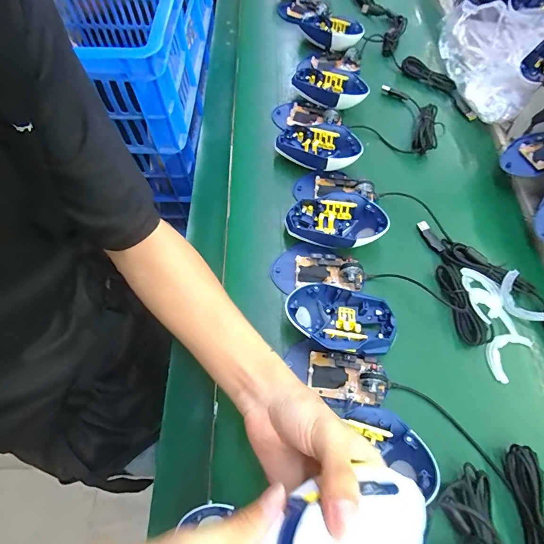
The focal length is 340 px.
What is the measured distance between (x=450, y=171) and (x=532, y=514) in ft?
1.414

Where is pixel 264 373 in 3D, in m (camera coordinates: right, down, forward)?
(-0.006, 0.083, 0.280)

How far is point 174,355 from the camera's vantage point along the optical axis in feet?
1.204

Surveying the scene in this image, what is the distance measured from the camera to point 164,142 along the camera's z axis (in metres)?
0.520

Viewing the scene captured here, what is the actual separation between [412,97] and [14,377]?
0.651 meters

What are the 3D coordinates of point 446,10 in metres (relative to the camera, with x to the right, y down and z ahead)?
(0.343, -0.512, 0.671)

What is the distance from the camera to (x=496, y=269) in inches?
16.20

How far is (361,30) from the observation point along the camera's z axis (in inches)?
22.45

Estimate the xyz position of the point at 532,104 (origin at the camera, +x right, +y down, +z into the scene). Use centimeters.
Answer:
(35.3, -22.7, 46.3)

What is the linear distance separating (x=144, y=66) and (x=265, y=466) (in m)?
0.451

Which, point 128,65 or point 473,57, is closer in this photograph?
point 128,65

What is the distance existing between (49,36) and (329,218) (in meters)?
0.318

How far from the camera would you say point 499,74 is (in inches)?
21.88

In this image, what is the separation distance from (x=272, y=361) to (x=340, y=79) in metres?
0.469

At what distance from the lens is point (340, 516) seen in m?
0.175

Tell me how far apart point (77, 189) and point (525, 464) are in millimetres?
462

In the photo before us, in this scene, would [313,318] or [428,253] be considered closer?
[313,318]

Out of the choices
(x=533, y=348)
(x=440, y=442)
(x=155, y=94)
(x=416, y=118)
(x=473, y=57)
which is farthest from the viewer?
(x=473, y=57)

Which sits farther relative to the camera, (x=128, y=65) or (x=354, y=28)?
(x=354, y=28)

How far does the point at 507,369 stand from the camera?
0.370 meters

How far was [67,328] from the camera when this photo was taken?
35.6 centimetres

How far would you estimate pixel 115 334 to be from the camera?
405 millimetres

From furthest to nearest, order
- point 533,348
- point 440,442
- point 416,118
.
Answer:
point 416,118 > point 533,348 > point 440,442
